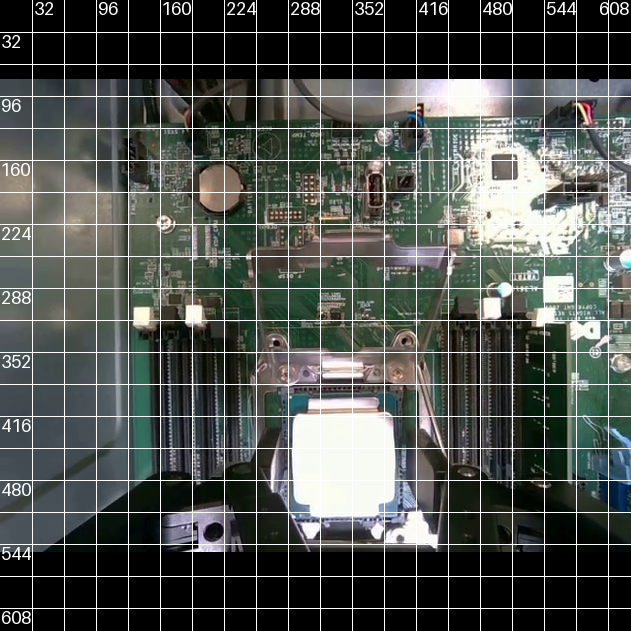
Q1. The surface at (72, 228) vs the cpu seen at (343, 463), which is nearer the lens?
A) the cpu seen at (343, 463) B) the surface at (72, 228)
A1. B

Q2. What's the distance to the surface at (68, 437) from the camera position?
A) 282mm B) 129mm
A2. B

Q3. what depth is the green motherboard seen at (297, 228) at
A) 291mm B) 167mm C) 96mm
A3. B

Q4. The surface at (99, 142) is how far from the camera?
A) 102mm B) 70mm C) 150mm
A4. C

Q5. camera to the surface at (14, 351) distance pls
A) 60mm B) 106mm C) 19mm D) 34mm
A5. B

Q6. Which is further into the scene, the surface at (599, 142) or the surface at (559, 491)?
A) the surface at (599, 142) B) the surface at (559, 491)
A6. A

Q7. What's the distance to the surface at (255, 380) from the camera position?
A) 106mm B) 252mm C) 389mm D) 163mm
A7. D

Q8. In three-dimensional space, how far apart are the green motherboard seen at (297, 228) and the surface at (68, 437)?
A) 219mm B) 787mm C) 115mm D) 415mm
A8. C

